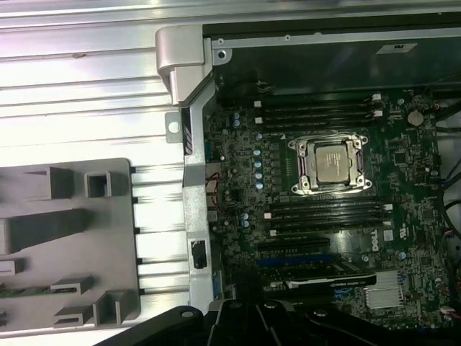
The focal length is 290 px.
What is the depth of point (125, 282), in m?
0.363
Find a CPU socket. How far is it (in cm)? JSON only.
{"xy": [330, 160], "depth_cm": 35.3}
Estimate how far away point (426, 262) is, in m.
0.357
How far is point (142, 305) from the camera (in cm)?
36.7
